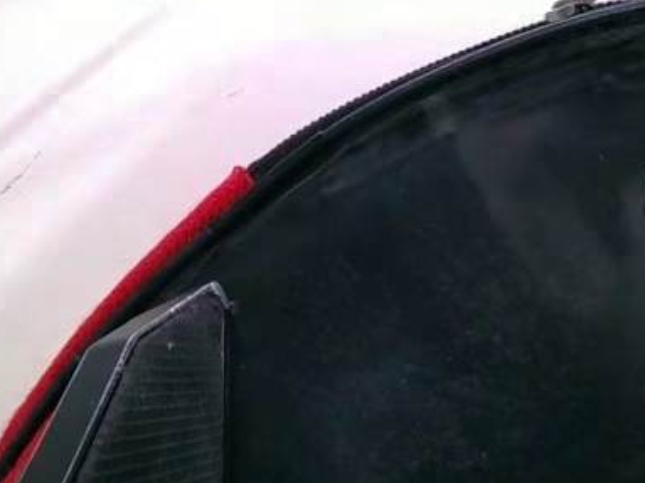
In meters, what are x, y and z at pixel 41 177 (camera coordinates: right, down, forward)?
(-0.057, -0.013, 0.139)

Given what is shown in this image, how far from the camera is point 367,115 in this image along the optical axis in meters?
0.11

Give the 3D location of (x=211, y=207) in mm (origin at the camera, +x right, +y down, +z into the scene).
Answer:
(-18, -5, 108)

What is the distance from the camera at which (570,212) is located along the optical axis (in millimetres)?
102

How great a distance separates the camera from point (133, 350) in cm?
8.1

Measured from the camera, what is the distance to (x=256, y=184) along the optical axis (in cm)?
10.9

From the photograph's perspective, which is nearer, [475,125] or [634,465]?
[634,465]

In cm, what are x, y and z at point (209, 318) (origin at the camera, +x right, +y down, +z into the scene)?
(-1.6, 1.1, 9.9)

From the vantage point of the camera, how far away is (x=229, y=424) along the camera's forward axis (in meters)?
0.10

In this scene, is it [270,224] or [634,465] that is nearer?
[634,465]

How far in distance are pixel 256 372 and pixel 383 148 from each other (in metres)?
0.04

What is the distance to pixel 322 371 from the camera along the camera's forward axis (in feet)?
0.32

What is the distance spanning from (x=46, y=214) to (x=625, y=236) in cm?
10.6

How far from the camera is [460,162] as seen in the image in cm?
10.8

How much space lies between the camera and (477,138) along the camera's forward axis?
0.356ft

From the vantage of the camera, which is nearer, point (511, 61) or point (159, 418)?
point (159, 418)

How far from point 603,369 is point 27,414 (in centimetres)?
8.7

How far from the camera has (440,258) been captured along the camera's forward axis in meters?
0.10

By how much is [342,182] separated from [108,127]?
0.198 feet

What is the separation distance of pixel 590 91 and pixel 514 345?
0.151 ft
